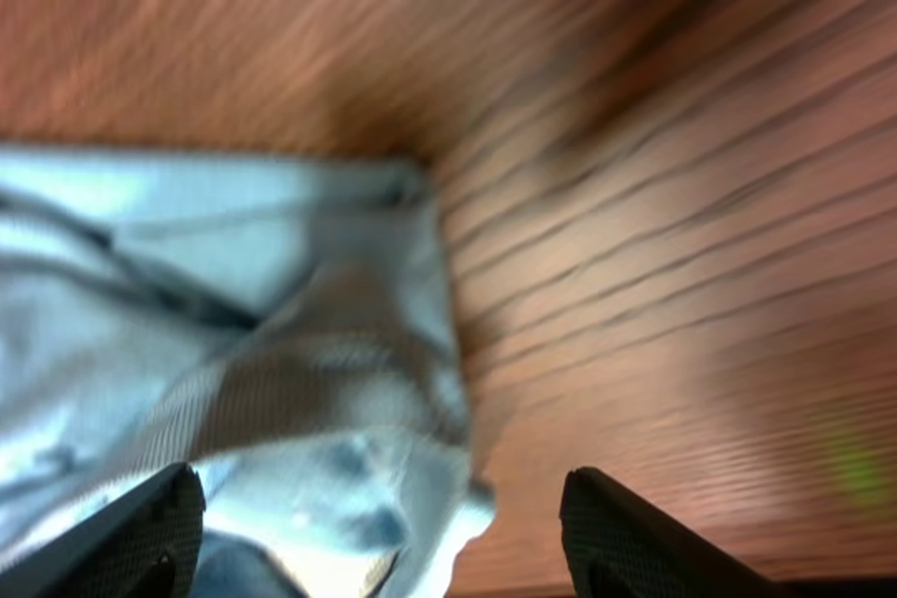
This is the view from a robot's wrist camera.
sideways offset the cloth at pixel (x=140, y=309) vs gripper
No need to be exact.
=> 7 centimeters left
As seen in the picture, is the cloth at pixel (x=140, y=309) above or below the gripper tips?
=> above
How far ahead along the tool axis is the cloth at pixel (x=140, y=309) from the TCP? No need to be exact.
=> around 6 centimeters
